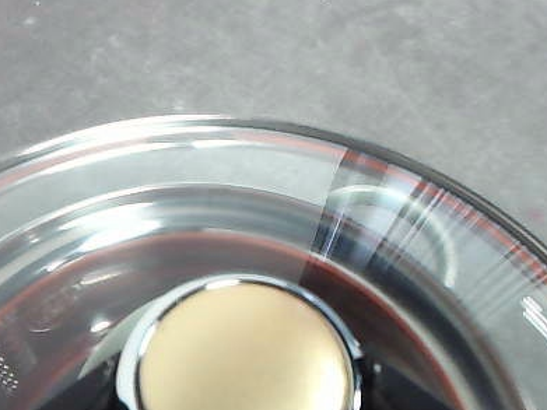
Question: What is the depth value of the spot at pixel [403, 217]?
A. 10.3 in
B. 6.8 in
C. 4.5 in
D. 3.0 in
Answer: B.

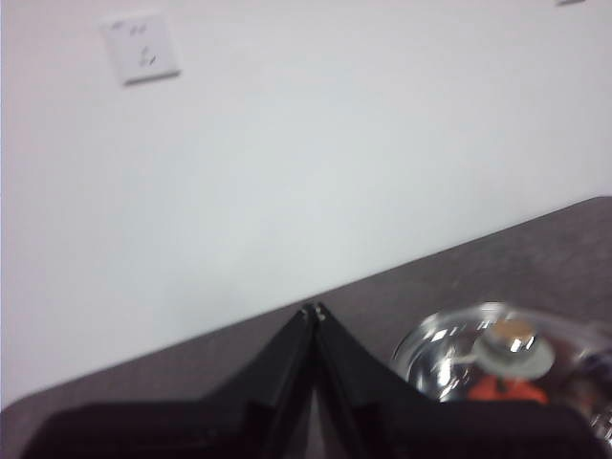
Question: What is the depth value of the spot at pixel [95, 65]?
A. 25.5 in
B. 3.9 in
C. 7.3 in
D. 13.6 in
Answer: A.

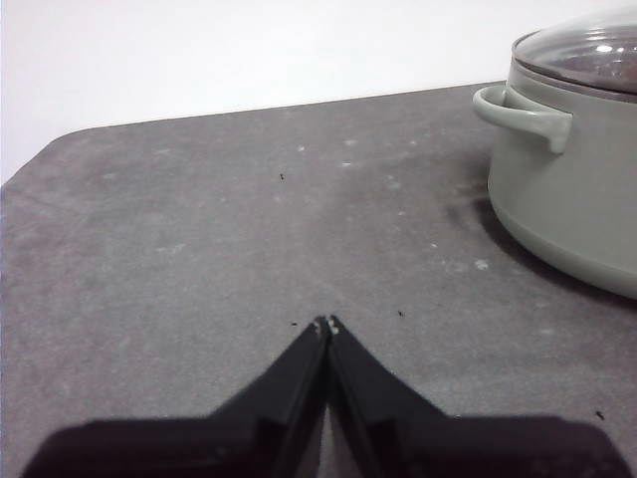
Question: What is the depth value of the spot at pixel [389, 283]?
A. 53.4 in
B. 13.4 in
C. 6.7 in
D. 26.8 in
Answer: B.

